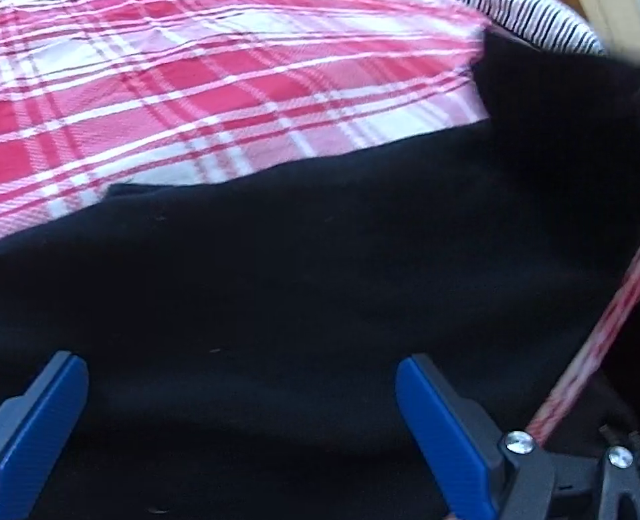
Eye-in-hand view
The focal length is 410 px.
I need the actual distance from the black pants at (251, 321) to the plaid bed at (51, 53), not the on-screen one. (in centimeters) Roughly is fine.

~23 centimeters

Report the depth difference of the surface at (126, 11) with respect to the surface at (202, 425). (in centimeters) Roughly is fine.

~16 centimeters

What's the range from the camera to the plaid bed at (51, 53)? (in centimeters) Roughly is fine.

~20 centimeters

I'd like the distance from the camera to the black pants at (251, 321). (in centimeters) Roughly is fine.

~13 centimeters

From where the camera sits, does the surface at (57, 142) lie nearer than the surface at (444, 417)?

No

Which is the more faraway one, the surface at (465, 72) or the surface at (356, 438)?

The surface at (465, 72)

